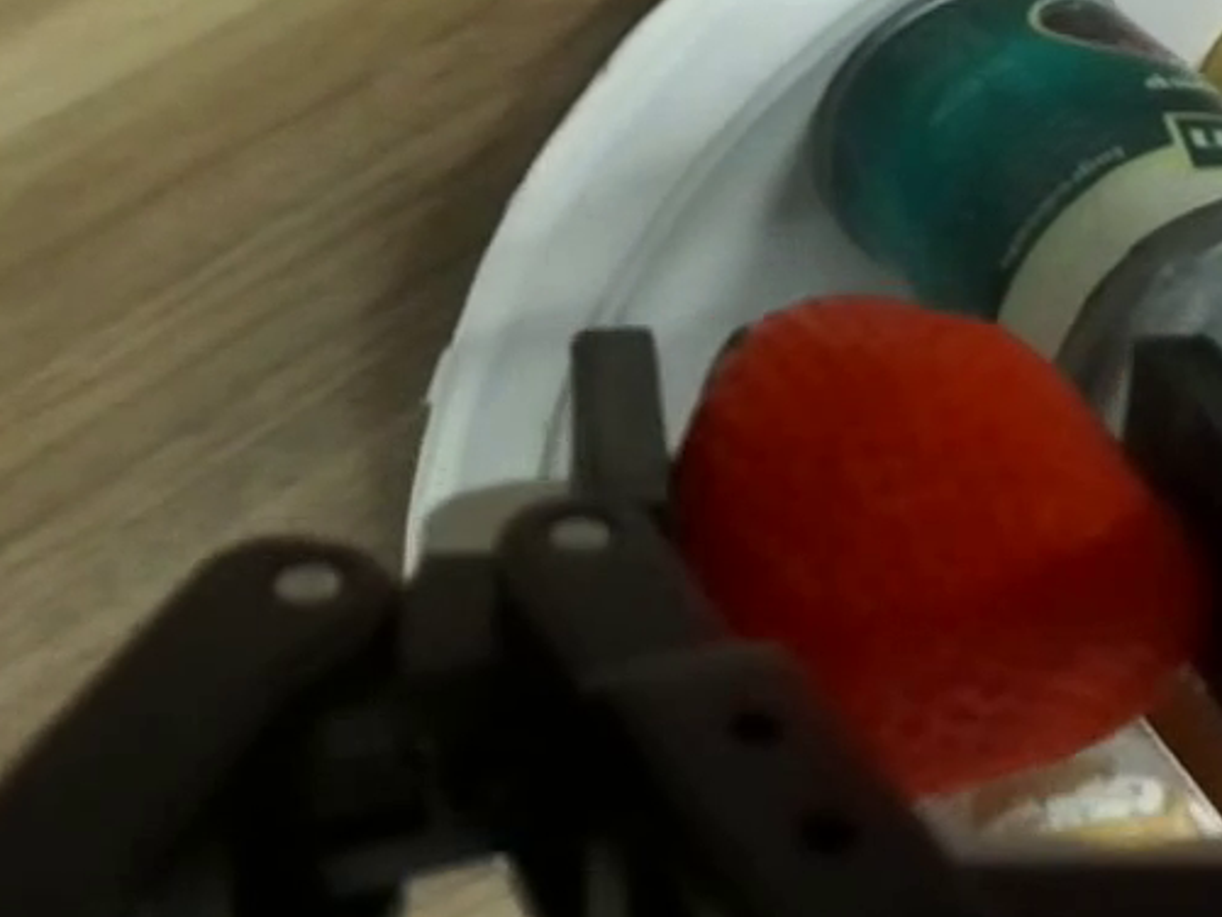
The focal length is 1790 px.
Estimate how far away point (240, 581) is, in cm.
11.7
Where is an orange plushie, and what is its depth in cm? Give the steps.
Location: (923, 528)
Edge pixels: (732, 342), (1125, 722)
Size in pixels = sqrt((1125 - 732)**2 + (722 - 342)**2) = 547 px
Real size ~ 4.4 cm
Depth = focal length * real size / size in pixels = 1790 * 4.4 / 547 = 14.4 cm
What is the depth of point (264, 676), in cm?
10.8
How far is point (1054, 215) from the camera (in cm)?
18.5
